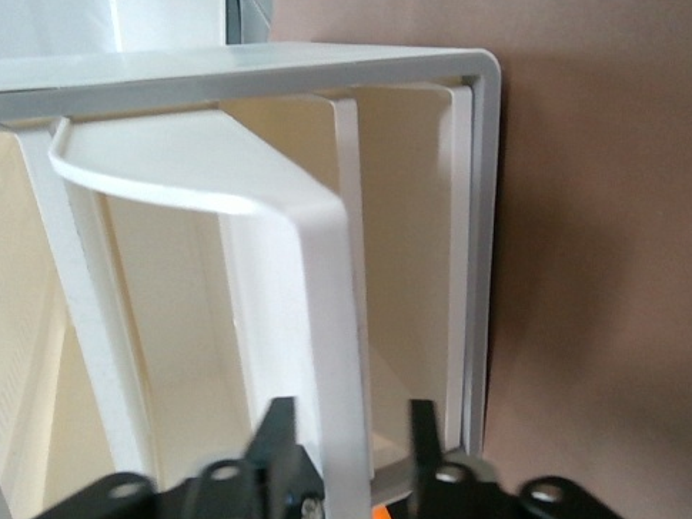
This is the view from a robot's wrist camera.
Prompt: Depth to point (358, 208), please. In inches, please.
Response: 11.3 inches.

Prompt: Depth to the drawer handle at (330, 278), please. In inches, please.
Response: 5.1 inches.

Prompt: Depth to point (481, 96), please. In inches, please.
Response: 11.2 inches.

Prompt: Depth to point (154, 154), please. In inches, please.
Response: 6.8 inches.

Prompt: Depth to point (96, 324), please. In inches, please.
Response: 10.3 inches.

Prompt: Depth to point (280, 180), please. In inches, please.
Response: 5.6 inches.

